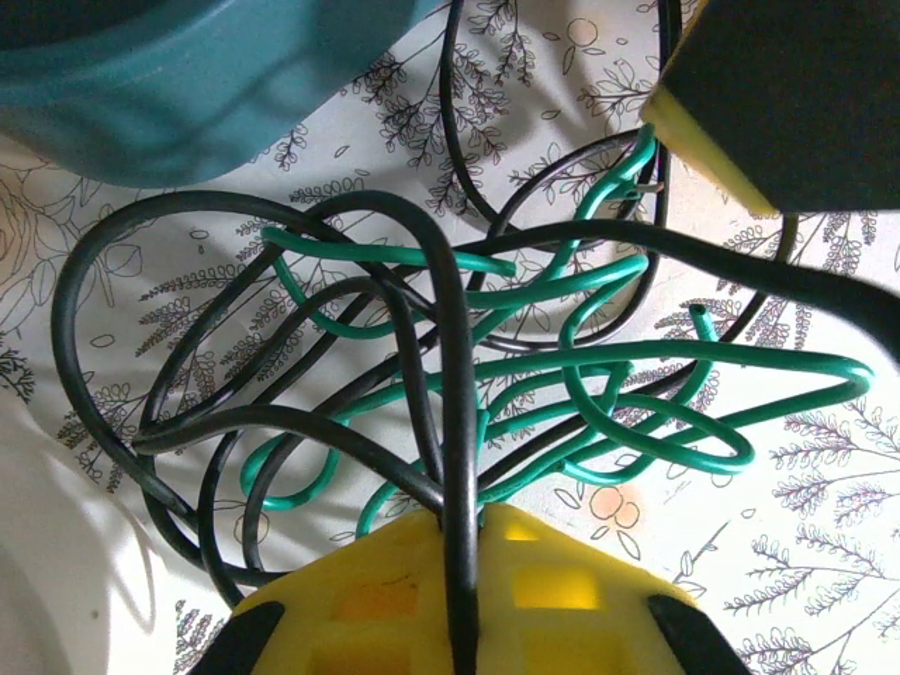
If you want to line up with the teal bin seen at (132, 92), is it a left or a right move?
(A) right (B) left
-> B
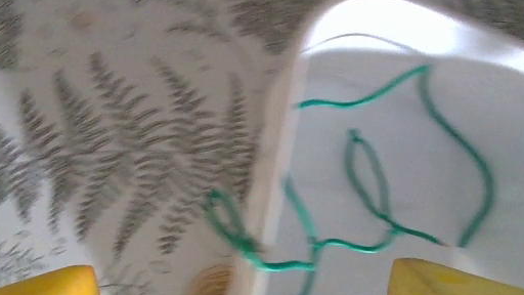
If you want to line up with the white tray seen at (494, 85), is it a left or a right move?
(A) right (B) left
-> A
